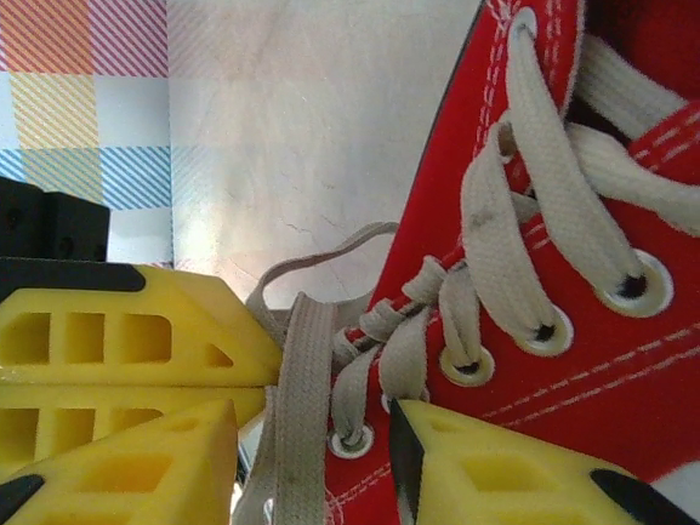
Q1. how much sideways and how much vertical for the gripper to target the shoe at pixel 552,215
Give it in cm.
A1. 3.4 centimetres right and 4.6 centimetres up.

